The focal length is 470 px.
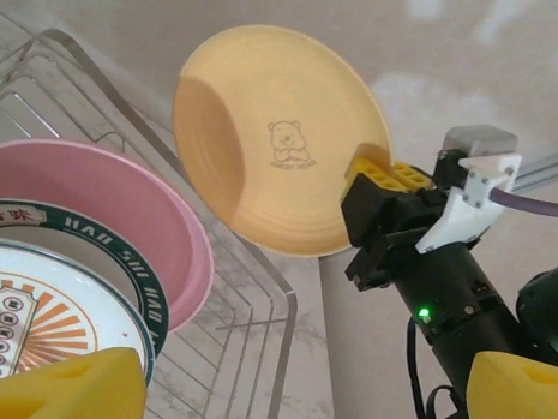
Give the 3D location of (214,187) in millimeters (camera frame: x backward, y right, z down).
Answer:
(-440, -59, -20)

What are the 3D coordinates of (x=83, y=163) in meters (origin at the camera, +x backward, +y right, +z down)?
(-0.316, -0.128, -0.030)

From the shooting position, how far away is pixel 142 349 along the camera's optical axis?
31.3cm

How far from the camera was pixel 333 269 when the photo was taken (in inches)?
38.78

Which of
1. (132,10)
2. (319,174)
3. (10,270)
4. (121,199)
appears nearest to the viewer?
(10,270)

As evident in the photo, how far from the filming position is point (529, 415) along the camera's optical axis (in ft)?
0.22

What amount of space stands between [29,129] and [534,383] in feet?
1.73

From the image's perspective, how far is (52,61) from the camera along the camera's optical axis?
1.768 feet

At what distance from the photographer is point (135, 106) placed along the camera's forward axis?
64.2 centimetres

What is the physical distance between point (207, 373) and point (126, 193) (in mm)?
330

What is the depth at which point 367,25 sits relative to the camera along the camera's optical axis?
1.767ft

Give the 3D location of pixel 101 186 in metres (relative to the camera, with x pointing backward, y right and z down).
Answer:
(-0.323, -0.119, -0.015)

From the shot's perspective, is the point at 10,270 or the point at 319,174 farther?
the point at 319,174

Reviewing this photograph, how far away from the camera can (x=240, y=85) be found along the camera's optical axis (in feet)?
1.28

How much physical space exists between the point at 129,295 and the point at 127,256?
0.03 metres

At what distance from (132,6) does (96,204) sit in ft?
0.93

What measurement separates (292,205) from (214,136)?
9.3cm

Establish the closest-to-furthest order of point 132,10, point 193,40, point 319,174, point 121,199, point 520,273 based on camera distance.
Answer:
point 121,199 → point 319,174 → point 132,10 → point 193,40 → point 520,273

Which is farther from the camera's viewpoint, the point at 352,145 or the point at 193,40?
the point at 193,40

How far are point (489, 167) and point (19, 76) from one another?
0.48 metres

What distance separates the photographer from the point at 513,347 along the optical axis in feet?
0.87

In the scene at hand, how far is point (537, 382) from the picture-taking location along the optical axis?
0.07 m

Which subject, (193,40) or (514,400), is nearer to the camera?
(514,400)
